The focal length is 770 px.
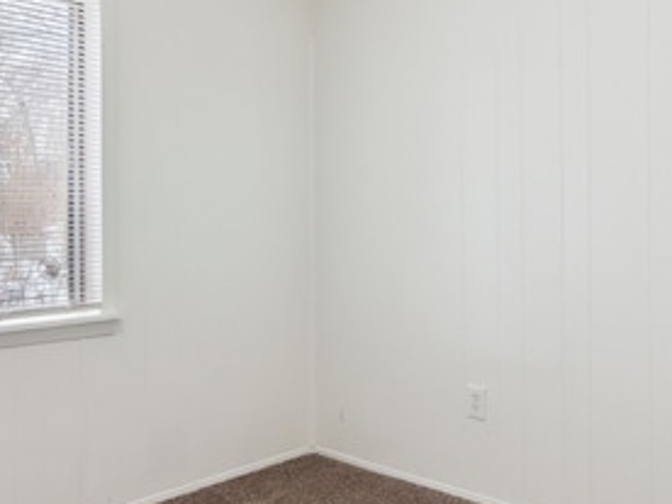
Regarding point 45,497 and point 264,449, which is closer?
point 45,497

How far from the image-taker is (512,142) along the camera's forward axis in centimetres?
294

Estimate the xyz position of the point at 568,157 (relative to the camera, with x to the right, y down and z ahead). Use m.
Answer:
(0.84, -0.35, 2.79)

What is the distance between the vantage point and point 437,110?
317cm

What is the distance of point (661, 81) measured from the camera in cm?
256

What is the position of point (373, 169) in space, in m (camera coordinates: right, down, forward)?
(0.17, -0.37, 3.42)

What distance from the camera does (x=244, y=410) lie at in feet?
11.2

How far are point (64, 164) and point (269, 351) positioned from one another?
127cm

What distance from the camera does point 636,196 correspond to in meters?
2.63

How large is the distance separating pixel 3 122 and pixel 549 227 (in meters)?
1.98

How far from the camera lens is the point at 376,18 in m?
3.37

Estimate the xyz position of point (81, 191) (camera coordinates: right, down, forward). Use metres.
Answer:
(-0.95, -0.23, 2.84)

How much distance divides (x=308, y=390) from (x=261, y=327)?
450 millimetres

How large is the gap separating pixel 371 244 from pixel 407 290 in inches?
11.0

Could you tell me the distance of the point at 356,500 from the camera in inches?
122

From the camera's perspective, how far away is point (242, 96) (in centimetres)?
334

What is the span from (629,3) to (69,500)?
263 centimetres

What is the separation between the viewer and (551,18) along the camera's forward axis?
2.80m

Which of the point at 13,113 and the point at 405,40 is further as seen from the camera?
the point at 405,40

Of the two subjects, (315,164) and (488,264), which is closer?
(488,264)

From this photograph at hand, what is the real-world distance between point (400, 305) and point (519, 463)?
2.64 feet
